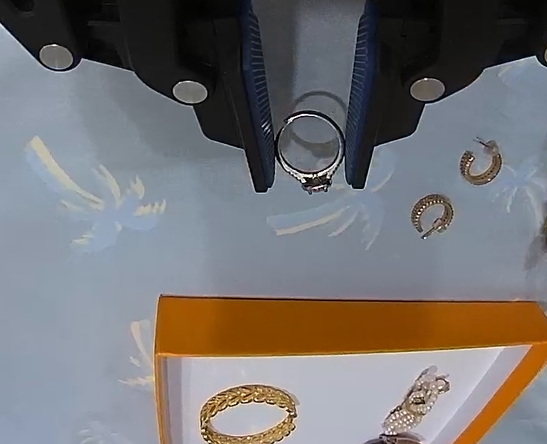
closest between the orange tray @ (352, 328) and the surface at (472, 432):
The orange tray @ (352, 328).
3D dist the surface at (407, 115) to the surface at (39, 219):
5.1 inches.
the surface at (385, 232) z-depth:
6.9 inches.
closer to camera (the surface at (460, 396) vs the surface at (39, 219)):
The surface at (39, 219).
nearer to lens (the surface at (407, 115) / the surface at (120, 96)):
The surface at (407, 115).
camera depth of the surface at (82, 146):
5.4 inches.
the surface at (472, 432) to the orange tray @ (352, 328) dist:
6.4 inches.
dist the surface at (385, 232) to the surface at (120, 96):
4.4 inches.
